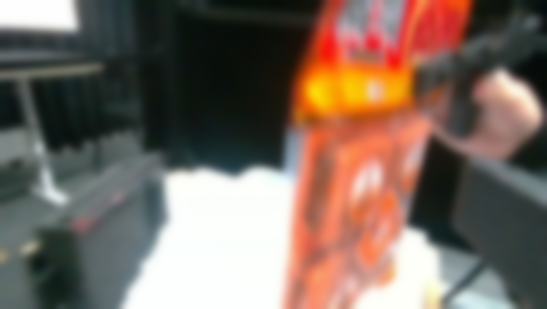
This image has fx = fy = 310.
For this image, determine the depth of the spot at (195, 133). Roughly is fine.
168 centimeters
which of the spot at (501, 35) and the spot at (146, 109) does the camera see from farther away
the spot at (146, 109)
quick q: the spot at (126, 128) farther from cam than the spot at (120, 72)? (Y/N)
Y
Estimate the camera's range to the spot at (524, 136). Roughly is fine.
28 centimeters
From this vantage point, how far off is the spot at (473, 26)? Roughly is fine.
25 centimeters
